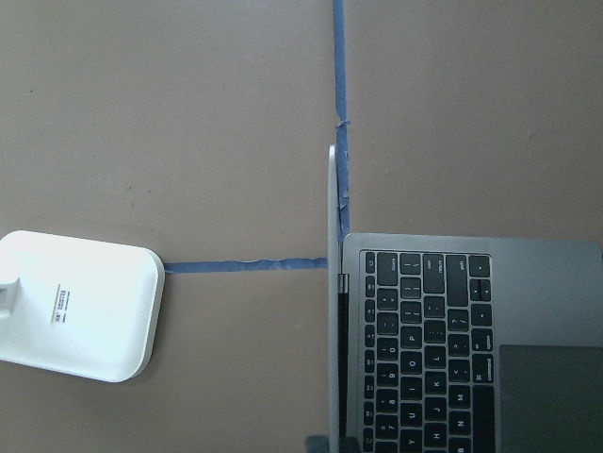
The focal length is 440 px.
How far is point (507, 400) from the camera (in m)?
0.331
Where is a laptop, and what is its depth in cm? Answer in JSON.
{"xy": [546, 293], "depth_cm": 34.7}
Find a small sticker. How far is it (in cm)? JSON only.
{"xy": [61, 304], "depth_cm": 39.9}
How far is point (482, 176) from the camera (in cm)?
38.0
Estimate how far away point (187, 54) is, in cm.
44.2
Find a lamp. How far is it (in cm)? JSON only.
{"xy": [80, 316], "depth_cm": 39.5}
